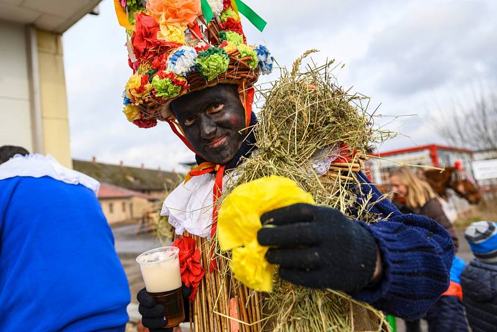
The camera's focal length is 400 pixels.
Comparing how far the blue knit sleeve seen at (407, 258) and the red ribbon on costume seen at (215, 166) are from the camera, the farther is the red ribbon on costume.
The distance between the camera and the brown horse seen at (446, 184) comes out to 428.0 cm.
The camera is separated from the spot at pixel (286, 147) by 72.6 cm.
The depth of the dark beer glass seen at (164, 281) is 74.7 cm.
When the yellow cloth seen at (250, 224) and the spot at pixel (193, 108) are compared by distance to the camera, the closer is the yellow cloth seen at (250, 224).
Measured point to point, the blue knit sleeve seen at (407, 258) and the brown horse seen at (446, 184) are 416.7 cm apart.
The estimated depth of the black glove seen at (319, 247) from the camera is 51.9 cm.
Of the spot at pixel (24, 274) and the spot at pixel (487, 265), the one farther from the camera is the spot at pixel (487, 265).
